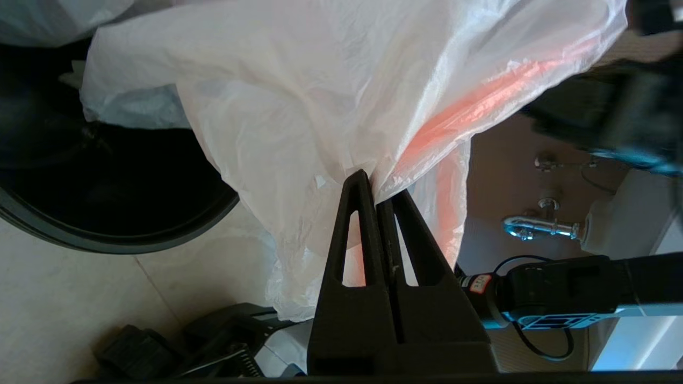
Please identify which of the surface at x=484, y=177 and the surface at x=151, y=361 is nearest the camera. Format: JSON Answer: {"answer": "surface at x=151, y=361"}
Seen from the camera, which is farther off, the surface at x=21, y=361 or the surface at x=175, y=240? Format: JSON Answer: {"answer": "surface at x=21, y=361"}
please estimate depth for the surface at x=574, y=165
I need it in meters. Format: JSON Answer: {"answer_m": 0.917}
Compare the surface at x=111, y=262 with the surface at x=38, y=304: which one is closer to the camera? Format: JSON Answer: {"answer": "surface at x=38, y=304"}
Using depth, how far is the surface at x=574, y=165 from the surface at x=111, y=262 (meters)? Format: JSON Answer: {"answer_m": 1.057}
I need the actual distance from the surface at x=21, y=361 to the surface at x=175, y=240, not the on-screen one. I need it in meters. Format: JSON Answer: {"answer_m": 0.360}
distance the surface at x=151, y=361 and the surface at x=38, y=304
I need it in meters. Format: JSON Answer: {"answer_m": 0.162}
